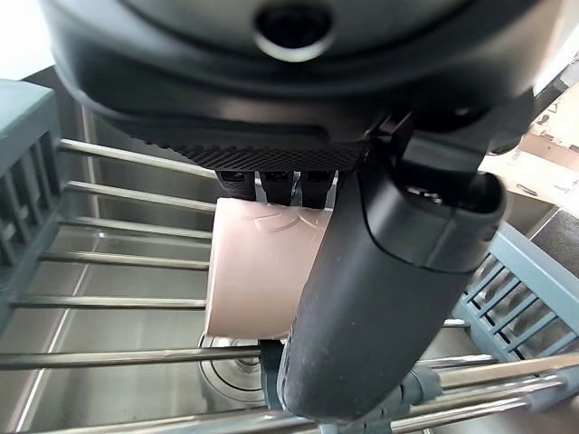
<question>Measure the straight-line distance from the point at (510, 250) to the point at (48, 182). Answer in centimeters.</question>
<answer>around 33.3 centimetres</answer>
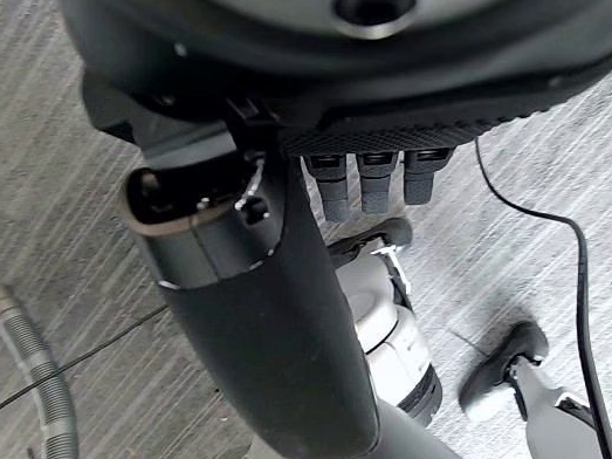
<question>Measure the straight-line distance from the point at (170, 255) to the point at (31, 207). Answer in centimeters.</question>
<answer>around 72.6 centimetres</answer>
